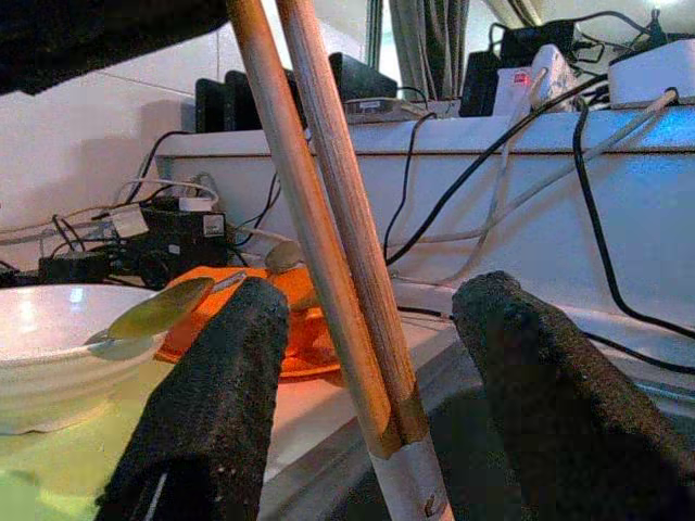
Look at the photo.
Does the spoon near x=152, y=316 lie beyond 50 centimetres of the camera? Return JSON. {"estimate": false}
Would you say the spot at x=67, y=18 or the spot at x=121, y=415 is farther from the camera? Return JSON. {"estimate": "spot at x=121, y=415"}
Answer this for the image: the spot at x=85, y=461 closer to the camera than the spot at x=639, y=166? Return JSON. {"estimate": true}
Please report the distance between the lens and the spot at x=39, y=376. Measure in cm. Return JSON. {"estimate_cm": 22.1}
